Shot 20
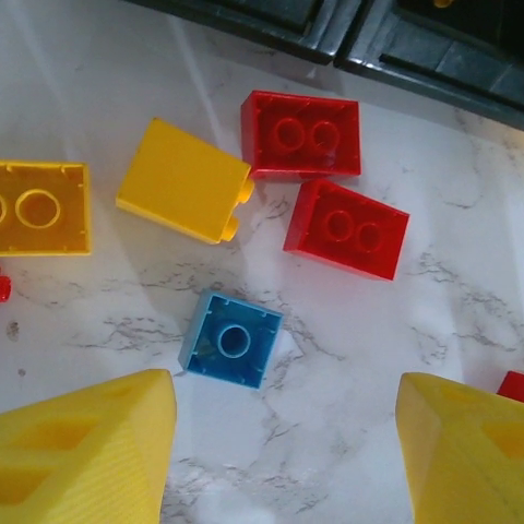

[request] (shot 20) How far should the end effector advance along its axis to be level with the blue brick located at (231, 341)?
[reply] About 2.5 in, forward only.
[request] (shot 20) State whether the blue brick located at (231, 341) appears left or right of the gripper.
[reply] Hmm, left.
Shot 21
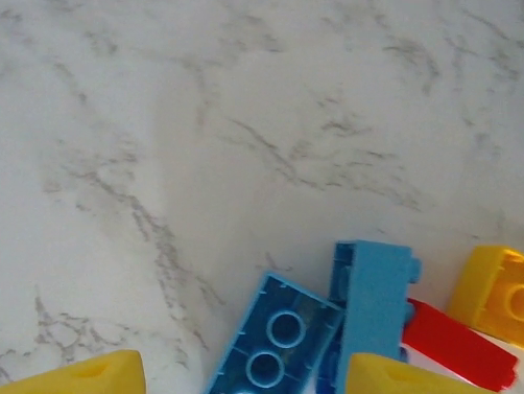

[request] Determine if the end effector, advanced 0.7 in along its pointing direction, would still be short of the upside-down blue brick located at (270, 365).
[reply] yep
